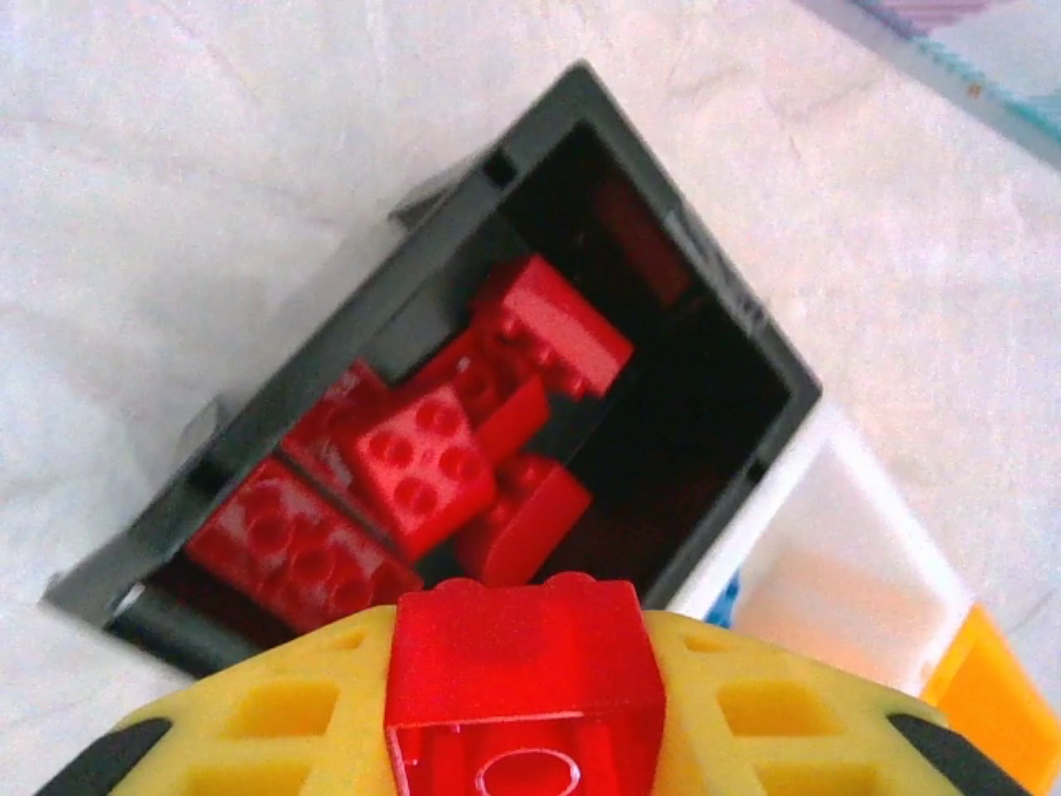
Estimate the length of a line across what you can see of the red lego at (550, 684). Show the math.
Actual size ≈ 2.9 cm
Edges: (387, 684), (662, 684)
Size in pixels = 662 - 387 = 275 px
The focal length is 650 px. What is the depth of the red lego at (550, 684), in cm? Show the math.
Distance from the camera = focal length * actual size / size in pixels = 650 * 2.9 / 275 = 6.9 cm
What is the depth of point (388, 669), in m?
0.07
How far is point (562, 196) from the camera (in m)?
0.19
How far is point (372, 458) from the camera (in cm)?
17.9
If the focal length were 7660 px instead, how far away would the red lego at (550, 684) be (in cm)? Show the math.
Distance from the camera = focal length * actual size / size in pixels = 7660 * 2.9 / 275 = 80.8 cm
